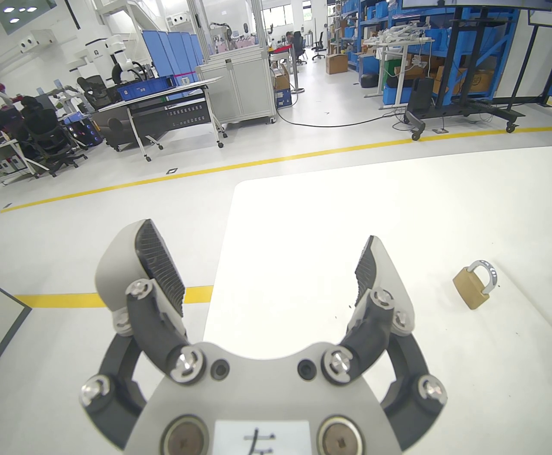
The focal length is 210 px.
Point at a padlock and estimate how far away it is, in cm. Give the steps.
Location: (473, 286)
Edge pixels: (465, 267), (488, 297)
Size in pixels = √((488 - 465)² + (297 - 267)²) = 38 px
True size ≈ 4.2 cm
Distance = focal length · true size / size in pixels = 210 · 4.2 / 38 = 23.2 cm
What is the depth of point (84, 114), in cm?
373.2
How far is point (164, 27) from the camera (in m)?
5.52
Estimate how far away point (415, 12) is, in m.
2.51
